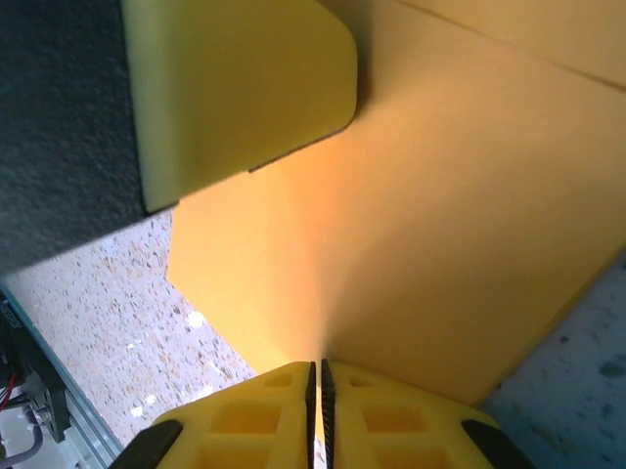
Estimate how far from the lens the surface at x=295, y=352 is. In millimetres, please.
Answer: 100 millimetres
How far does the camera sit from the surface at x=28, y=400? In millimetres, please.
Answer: 362 millimetres
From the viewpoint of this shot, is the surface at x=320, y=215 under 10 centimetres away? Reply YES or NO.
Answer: YES
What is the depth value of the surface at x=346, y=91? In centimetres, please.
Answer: 6.4 centimetres
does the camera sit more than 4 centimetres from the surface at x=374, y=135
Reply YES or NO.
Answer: YES
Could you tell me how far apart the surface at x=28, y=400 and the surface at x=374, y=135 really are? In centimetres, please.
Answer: 44.3 centimetres
